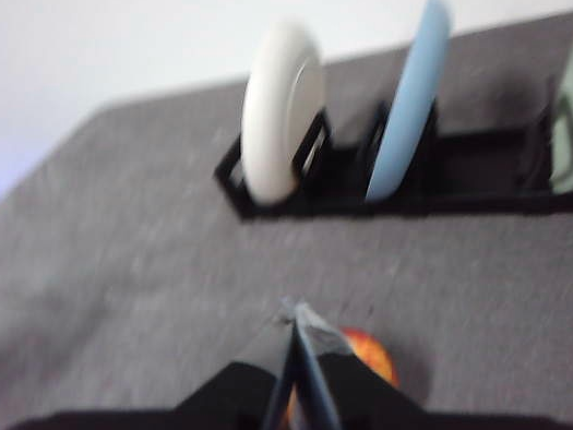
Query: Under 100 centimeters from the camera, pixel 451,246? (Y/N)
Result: Y.
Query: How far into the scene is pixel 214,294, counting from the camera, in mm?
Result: 516 millimeters.
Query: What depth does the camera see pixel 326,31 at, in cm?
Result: 82.6 centimeters.
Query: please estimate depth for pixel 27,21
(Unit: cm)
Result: 101.4 centimeters.
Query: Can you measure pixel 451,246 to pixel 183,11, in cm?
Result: 67.4 centimeters.
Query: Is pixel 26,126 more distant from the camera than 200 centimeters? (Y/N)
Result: N.
